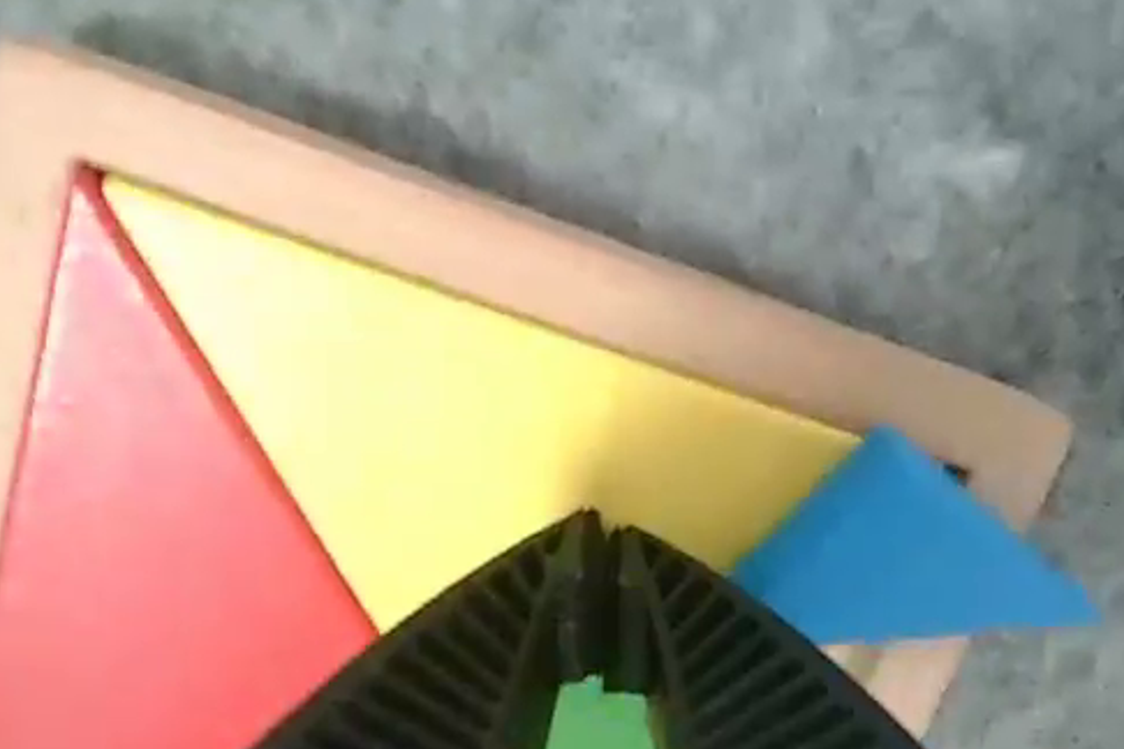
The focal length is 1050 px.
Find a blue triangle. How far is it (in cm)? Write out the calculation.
Location: (905, 549)
Opposite edges: (870, 644), (990, 509)
Span in pixels = sqrt((990 - 870)**2 + (644 - 509)**2) = 181 px
Physical span ~ 2.0 cm
Distance from the camera = focal length * physical span / span in pixels = 1050 * 2.0 / 181 = 11.6 cm
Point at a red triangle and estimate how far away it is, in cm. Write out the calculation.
Location: (139, 574)
Opposite edges: (2, 528), (351, 597)
Span in pixels = sqrt((351 - 2)**2 + (597 - 528)**2) = 356 px
Physical span ~ 4.0 cm
Distance from the camera = focal length * physical span / span in pixels = 1050 * 4.0 / 356 = 11.8 cm
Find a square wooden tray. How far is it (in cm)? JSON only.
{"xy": [500, 241], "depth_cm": 11.4}
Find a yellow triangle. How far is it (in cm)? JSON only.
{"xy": [452, 408], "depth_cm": 11.9}
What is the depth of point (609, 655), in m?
0.118
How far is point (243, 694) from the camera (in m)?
0.129
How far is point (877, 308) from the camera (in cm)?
12.6
